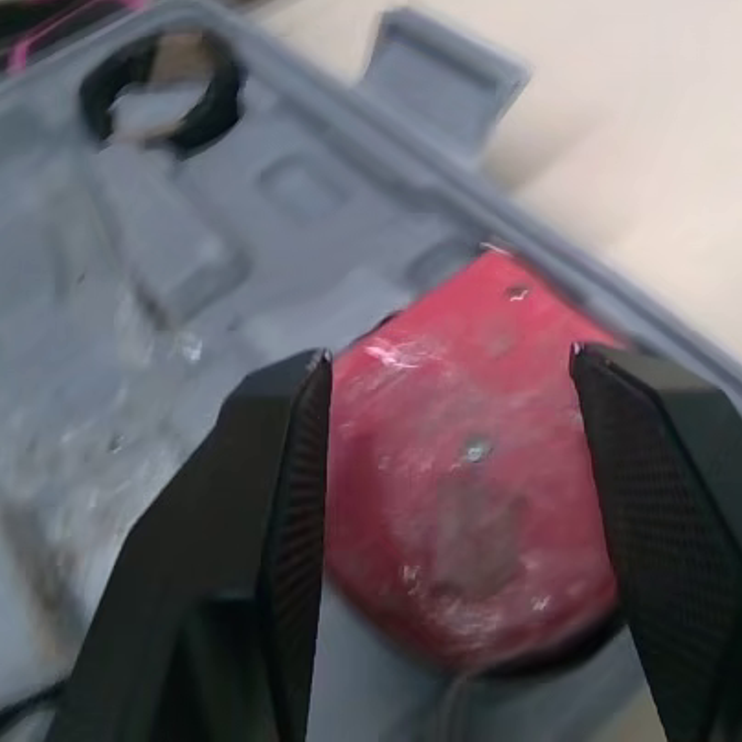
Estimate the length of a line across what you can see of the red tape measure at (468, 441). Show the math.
Physical span ≈ 6.7 cm
Edges: (466, 265), (472, 671)
Apparent span = √((472 - 466)² + (671 - 265)²) = 406 px
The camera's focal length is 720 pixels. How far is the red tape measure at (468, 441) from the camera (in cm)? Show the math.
Distance = focal length × physical span / apparent span = 720 × 6.7 / 406 = 11.9 cm
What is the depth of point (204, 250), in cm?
15.7
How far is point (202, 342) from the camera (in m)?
0.145
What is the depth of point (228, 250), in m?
0.156
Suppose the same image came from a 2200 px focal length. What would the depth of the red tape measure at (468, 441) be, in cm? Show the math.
Distance = focal length × physical span / apparent span = 2200 × 6.7 / 406 = 36.3 cm
